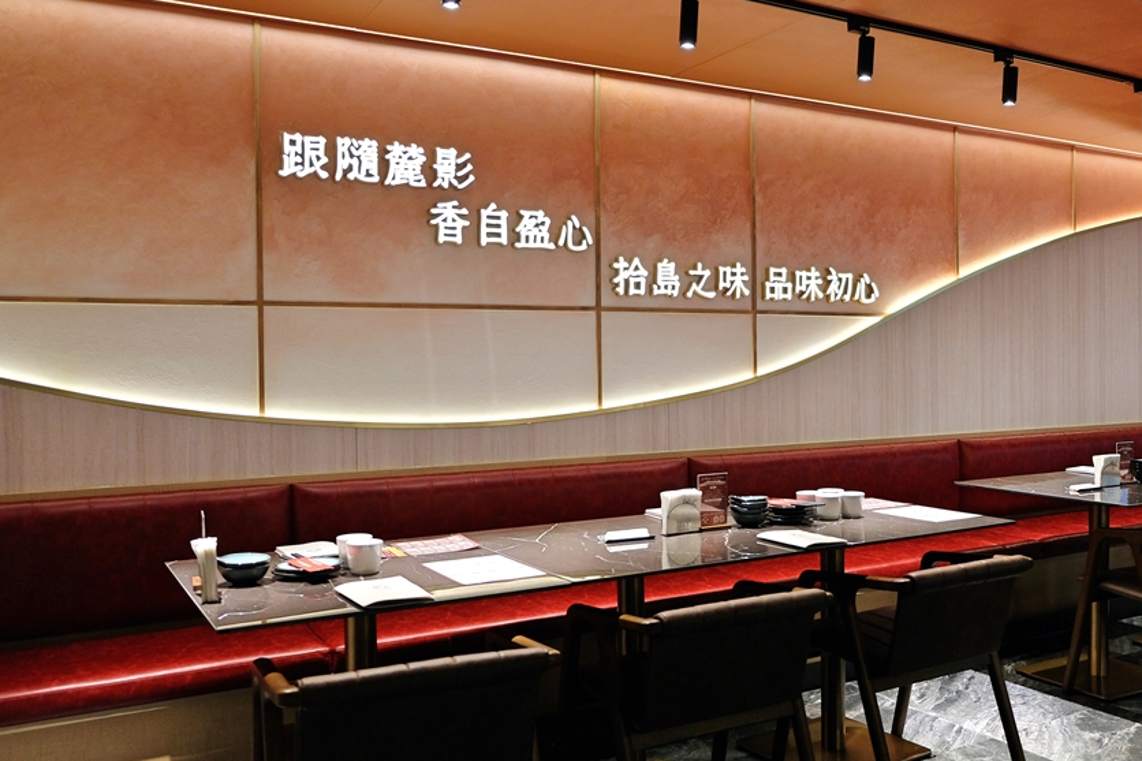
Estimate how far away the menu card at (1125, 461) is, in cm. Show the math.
Endpoints: (1125, 440), (1125, 482)
Physical size ~ 17.1 cm
Size in pixels = 482 - 440 = 42 px
Focal length ~ 1020 px
Distance = focal length * physical size / size in pixels = 1020 * 17.1 / 42 = 415.3 cm
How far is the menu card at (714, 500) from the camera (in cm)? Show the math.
Endpoints: (711, 472), (713, 528)
Physical size ~ 17.2 cm
Size in pixels = sqrt((713 - 711)**2 + (528 - 472)**2) = 56 px
Distance = focal length * physical size / size in pixels = 1020 * 17.2 / 56 = 313.3 cm
